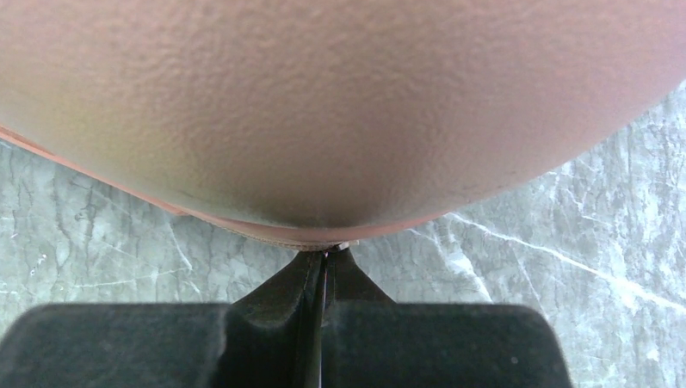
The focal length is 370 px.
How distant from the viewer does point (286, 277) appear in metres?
0.098

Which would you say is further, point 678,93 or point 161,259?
point 678,93

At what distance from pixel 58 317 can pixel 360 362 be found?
27 mm

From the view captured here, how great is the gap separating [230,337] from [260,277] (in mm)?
202

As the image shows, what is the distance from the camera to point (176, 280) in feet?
0.738

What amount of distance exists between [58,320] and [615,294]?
0.993ft

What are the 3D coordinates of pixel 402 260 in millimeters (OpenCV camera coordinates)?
(38, 42, 237)

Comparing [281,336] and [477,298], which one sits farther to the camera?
[477,298]

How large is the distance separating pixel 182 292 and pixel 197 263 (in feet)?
0.063

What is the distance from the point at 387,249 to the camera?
0.775 ft

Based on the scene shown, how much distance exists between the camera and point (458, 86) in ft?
0.198

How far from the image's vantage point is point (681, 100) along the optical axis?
0.846 feet

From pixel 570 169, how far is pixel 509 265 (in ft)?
0.254

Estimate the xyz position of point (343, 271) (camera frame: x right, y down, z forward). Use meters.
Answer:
(0.000, 0.021, 0.103)

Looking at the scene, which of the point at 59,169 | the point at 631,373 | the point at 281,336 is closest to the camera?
the point at 281,336

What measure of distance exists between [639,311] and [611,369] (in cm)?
4.3

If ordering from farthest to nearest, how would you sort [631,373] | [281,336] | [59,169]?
1. [631,373]
2. [59,169]
3. [281,336]

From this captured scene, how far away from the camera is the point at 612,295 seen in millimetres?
246

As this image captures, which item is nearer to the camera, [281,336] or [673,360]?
[281,336]

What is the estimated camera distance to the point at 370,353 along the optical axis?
31mm

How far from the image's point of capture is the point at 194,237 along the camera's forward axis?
227 millimetres

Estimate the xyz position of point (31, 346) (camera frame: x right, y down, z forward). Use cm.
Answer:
(-2.6, 1.3, 3.1)

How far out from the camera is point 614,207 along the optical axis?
0.819 ft
